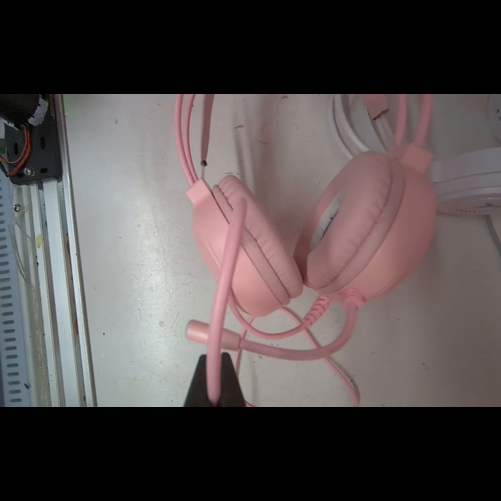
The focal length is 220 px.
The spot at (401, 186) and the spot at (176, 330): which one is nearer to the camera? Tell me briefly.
Closer: the spot at (401, 186)
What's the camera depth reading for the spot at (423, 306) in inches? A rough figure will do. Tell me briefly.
Approximately 12 inches.
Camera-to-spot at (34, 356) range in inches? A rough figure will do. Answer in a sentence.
I'd estimate 10 inches.
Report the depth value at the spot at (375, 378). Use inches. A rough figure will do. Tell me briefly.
About 11 inches from the camera.
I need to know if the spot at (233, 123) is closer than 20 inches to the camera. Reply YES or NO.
YES
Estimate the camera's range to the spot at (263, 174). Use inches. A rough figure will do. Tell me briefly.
Around 11 inches.
